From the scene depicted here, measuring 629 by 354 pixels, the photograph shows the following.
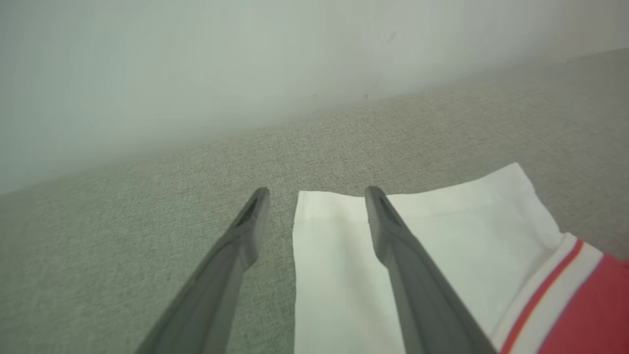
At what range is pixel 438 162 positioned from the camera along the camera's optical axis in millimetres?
183

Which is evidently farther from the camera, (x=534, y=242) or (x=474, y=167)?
(x=474, y=167)

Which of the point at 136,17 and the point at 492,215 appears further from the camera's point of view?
the point at 136,17

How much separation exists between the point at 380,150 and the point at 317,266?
10.8cm

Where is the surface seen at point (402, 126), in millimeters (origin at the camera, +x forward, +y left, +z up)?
(215, -79, 55)

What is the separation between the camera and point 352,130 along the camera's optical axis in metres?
0.212

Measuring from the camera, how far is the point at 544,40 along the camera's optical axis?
46.0cm

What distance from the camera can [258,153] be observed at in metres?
0.193

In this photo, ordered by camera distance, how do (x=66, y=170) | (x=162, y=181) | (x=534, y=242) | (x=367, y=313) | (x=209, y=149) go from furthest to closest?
1. (x=66, y=170)
2. (x=209, y=149)
3. (x=162, y=181)
4. (x=534, y=242)
5. (x=367, y=313)

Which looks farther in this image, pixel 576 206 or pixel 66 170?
pixel 66 170

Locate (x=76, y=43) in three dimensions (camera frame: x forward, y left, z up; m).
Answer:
(0.241, 0.258, 0.156)

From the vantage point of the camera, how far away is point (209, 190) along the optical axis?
0.545 ft

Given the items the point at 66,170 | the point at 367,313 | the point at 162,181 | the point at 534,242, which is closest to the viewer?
the point at 367,313

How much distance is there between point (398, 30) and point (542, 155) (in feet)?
0.909

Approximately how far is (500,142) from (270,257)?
20.9 centimetres

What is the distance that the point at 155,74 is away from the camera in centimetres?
29.2

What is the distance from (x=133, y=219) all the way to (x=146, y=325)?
0.230 feet

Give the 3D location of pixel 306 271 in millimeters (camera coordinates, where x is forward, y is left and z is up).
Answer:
(130, 5, -46)

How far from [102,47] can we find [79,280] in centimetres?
26.6

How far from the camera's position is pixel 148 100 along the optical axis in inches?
12.22

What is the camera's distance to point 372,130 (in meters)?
0.213

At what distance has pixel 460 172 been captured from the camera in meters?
0.175

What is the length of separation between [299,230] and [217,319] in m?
0.085
